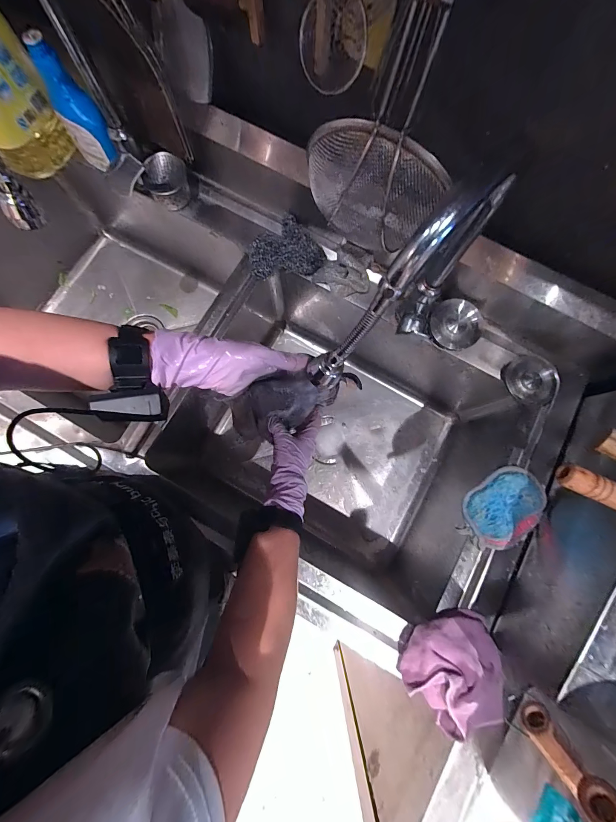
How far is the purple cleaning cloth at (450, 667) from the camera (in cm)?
39.8
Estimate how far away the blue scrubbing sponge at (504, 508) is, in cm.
46.2
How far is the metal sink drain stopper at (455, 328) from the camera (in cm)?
50.2
